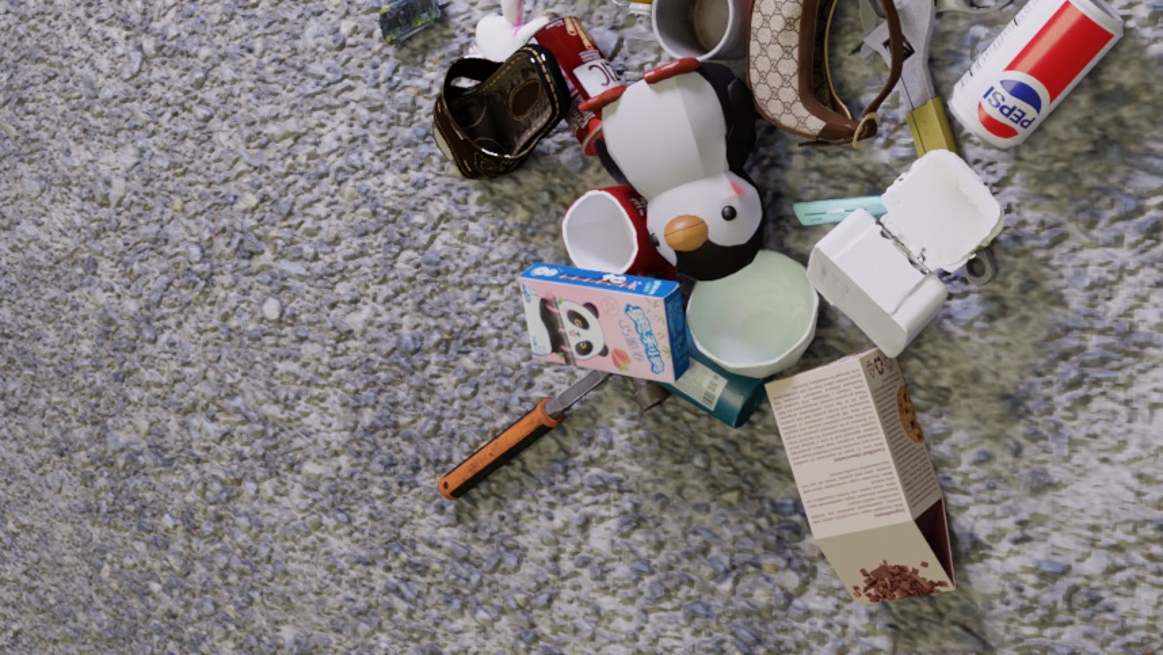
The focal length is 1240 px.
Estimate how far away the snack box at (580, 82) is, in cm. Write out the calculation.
Edges: (538, 29), (597, 153)
Real size ≈ 13.1 cm
Apparent size = √((597 - 538)² + (153 - 29)²) = 137 px
Distance from the camera = focal length × real size / apparent size = 1240 × 13.1 / 137 = 118.6 cm
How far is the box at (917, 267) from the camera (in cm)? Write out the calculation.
Edges: (841, 311), (988, 187)
Real size ≈ 15.7 cm
Apparent size = √((988 - 841)² + (311 - 187)²) = 192 px
Distance from the camera = focal length × real size / apparent size = 1240 × 15.7 / 192 = 101.4 cm
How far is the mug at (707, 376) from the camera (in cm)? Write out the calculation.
Edges: (686, 347), (764, 393)
Real size ≈ 8.3 cm
Apparent size = √((764 - 686)² + (393 - 347)²) = 91 px
Distance from the camera = focal length × real size / apparent size = 1240 × 8.3 / 91 = 113.1 cm
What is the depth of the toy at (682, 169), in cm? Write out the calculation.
Edges: (647, 72), (737, 272)
Real size ≈ 19.2 cm
Apparent size = √((737 - 647)² + (272 - 72)²) = 219 px
Distance from the camera = focal length × real size / apparent size = 1240 × 19.2 / 219 = 108.7 cm
